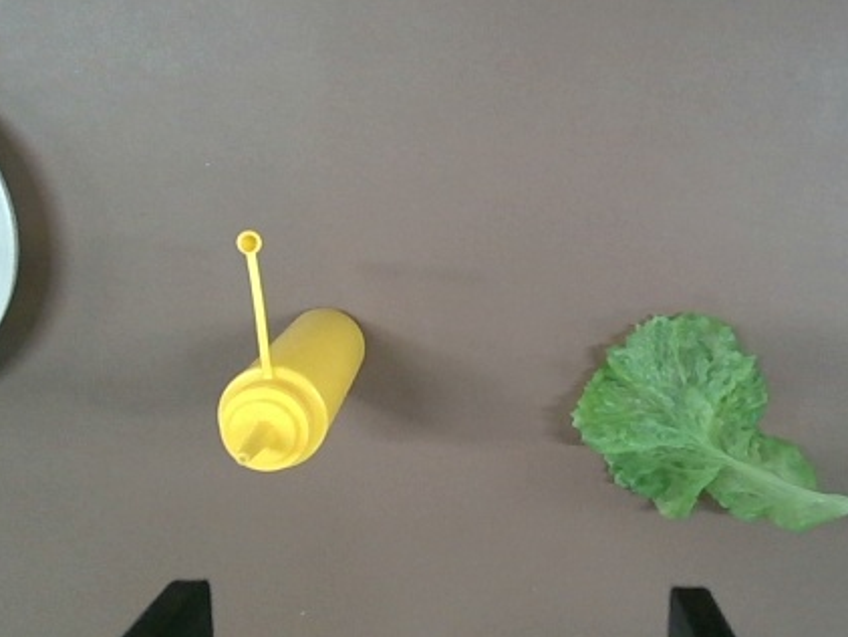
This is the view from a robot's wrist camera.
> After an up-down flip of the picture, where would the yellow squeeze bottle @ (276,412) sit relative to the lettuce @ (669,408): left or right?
Left.
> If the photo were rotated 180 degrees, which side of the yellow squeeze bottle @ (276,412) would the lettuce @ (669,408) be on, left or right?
Left.
